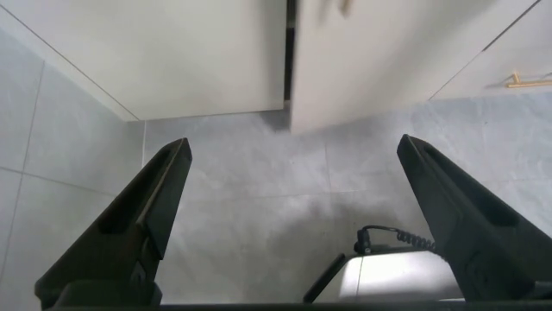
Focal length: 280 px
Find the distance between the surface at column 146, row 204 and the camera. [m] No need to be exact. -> 0.09 m
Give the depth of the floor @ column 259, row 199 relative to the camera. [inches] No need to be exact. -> 31 in
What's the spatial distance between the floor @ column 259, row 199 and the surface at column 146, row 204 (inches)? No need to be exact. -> 28 in
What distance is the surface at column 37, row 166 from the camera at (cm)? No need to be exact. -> 45 cm
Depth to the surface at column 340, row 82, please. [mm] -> 626 mm
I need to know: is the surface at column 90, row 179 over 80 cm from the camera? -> no
